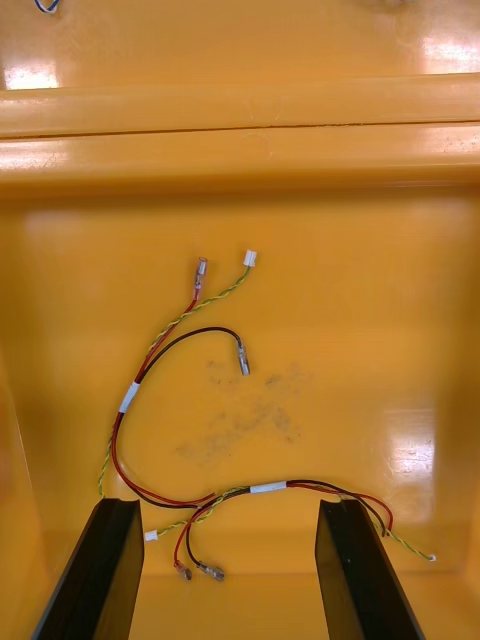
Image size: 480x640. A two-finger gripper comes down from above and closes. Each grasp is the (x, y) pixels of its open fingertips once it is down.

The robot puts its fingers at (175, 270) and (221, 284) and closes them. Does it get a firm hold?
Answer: Yes

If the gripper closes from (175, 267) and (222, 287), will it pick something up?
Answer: Yes

